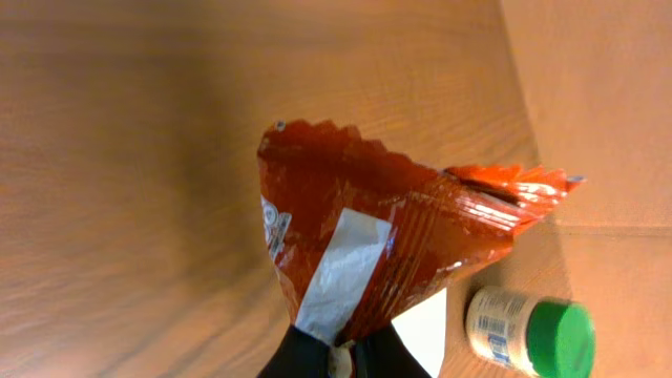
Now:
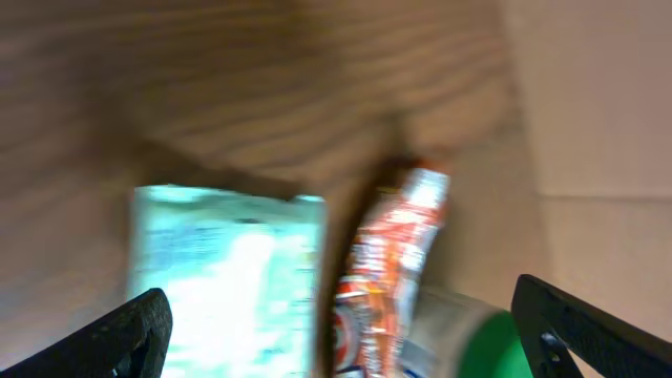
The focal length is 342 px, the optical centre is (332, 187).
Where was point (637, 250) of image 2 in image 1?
[622, 271]
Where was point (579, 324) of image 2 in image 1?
on the gripper
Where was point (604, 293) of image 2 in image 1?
[603, 304]
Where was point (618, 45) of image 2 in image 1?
[596, 139]
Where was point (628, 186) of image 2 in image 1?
[611, 227]
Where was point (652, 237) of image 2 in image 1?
[630, 261]
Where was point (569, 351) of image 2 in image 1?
on the gripper
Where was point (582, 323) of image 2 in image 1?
on the gripper
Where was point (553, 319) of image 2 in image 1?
on the gripper
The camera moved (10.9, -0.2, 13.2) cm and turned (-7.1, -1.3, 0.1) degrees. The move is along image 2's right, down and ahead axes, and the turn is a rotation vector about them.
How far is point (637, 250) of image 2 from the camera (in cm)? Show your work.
Same point in image 1: (622, 271)
Lens distortion: small
Corrected for the turn = (622, 271) rotated by (7.1, 1.3, -0.1) degrees = (629, 228)
Parallax in y = 228 - 250 = -22 px
Pixels from centre = 228 - 187 = 41 px
Depth = (focal length * move down - pixels from centre * move ahead) / parallax = (342 * (-0.2) - 41 * 13.2) / (-22) = (-68.4 - 541.2) / (-22) = -609.6 / (-22) = 27.7 cm
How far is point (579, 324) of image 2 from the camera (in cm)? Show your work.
Same point in image 1: it moves with the camera, so can't triangulate
Estimated depth ~ 7.0 cm
